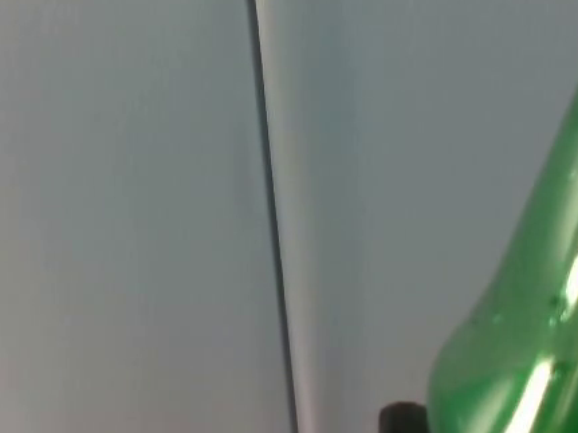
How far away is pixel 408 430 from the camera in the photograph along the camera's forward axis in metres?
0.10

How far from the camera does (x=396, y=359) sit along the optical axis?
278 mm

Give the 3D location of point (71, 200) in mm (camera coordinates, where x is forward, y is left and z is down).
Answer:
(320, 85, -6)

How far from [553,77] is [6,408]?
0.28m

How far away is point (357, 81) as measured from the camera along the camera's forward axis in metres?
0.26

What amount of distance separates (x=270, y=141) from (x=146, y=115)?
49mm

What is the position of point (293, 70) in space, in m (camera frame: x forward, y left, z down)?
(0.265, -0.001, -0.047)

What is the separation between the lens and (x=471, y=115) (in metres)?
0.24

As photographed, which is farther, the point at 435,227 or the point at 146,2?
the point at 146,2

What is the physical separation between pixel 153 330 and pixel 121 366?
0.03 metres

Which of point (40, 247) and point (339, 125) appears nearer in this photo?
point (339, 125)

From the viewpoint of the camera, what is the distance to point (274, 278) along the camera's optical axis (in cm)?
29.1

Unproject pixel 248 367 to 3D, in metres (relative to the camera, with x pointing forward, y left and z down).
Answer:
(0.307, 0.015, 0.057)

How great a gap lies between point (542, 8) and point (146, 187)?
15.1 cm

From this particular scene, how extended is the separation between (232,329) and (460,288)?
0.296 feet

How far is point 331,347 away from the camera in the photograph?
0.946 ft

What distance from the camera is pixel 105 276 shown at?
1.064 ft

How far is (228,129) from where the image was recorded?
0.28 meters

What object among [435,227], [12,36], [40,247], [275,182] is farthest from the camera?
[40,247]

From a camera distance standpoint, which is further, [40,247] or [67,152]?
[40,247]

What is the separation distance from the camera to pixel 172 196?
29.9cm

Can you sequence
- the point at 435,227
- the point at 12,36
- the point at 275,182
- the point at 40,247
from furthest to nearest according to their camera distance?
1. the point at 40,247
2. the point at 12,36
3. the point at 275,182
4. the point at 435,227

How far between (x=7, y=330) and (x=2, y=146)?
8.3 cm
